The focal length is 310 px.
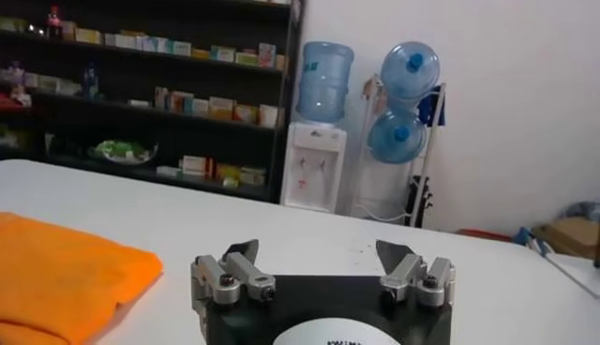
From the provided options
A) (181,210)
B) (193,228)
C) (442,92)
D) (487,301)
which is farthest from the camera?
(442,92)

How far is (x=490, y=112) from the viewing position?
1.80m

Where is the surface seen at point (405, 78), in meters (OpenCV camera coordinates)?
(0.476, -0.446, 1.430)

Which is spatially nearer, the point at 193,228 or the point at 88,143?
the point at 193,228

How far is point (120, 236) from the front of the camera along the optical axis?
0.47 meters

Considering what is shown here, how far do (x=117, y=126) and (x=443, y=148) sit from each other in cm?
211.5

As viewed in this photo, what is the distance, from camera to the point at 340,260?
488 mm

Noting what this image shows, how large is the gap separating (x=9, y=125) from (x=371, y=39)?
2.44 meters

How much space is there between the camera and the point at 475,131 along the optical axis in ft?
6.05

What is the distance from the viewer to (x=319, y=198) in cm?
167.1

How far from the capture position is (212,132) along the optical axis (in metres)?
1.98

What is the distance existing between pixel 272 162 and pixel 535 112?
1.56m

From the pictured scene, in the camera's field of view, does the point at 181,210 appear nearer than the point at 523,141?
Yes

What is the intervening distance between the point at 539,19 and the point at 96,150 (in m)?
2.63

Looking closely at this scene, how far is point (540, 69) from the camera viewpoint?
1.72 meters

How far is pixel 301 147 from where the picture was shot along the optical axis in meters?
1.58

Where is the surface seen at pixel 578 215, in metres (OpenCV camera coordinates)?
(1.715, 0.258, 1.897)

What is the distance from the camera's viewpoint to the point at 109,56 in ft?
6.37

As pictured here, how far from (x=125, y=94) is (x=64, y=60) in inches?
17.57

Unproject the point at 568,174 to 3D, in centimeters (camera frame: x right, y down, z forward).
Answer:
(161.4, 0.7, 185.4)

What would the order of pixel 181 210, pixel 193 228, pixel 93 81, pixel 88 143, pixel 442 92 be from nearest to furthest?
pixel 193 228 < pixel 181 210 < pixel 442 92 < pixel 93 81 < pixel 88 143

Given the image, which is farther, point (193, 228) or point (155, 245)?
point (193, 228)

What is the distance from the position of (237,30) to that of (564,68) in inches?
74.03
